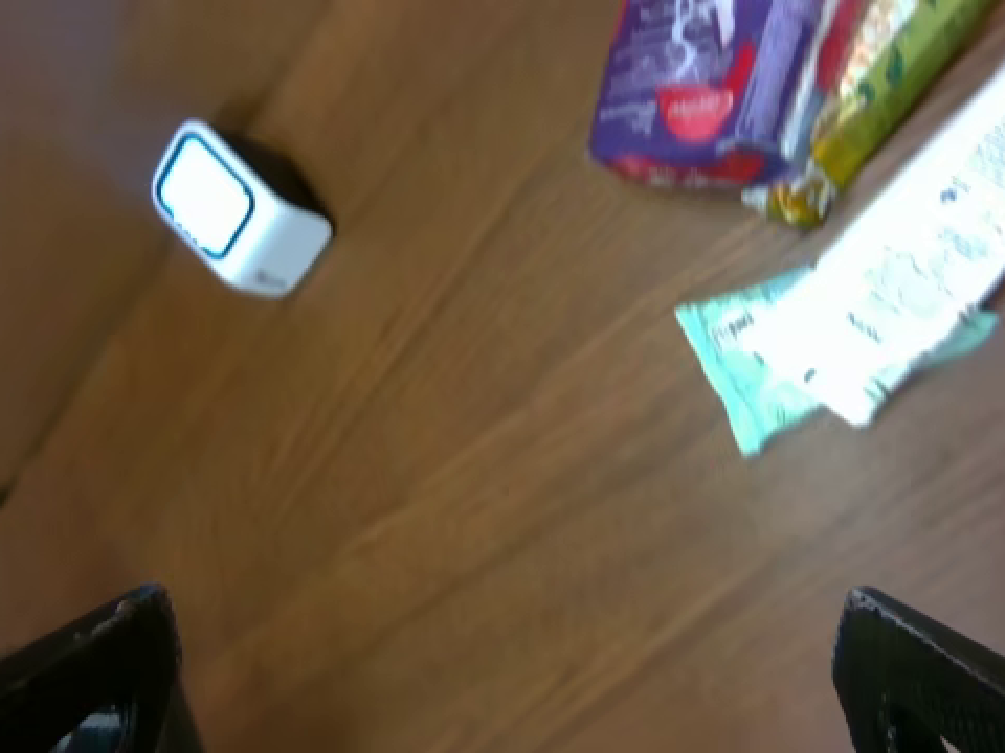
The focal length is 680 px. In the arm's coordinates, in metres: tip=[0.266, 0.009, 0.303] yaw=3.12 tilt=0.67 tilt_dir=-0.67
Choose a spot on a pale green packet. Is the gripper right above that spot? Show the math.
Pale green packet: at (767, 404)
Going straight down, the gripper lands at: (821, 420)
Error right in the picture ≈ -0.027 m
Error up in the picture ≈ 0.007 m
Picture right, in the arm's axes = (cos(yaw), sin(yaw)) = (cos(3.12), sin(3.12)) = (-1.000, 0.022)
Picture up, in the arm's axes = (-sin(yaw), cos(yaw)) = (-0.022, -1.000)
Move = error right × picture right + error up × picture up = -0.027 × (-1.000, 0.022) + 0.007 × (-0.022, -1.000) = (0.027, -0.008) m
Goal = tip + move = (0.266, 0.009) + (0.027, -0.008) = (0.293, 0.001) m
Length of the move = √(0.027² + (-0.008)²) = 0.028 m
Lined up (within 0.02 m)? 0.028 ≥ 0.02, so no
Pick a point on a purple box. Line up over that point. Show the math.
Purple box: at (710, 55)
Going straight down, the gripper lands at: (821, 420)
Error right in the picture ≈ -0.039 m
Error up in the picture ≈ 0.170 m
Picture right, in the arm's axes = (cos(yaw), sin(yaw)) = (cos(3.12), sin(3.12)) = (-1.000, 0.022)
Picture up, in the arm's axes = (-sin(yaw), cos(yaw)) = (-0.022, -1.000)
Move = error right × picture right + error up × picture up = -0.039 × (-1.000, 0.022) + 0.170 × (-0.022, -1.000) = (0.035, -0.171) m
Goal = tip + move = (0.266, 0.009) + (0.035, -0.171) = (0.301, -0.162) m
Length of the move = √(0.035² + (-0.171)²) = 0.175 m
Lined up before moving (within 0.02 m)? 0.175 ≥ 0.02, so no
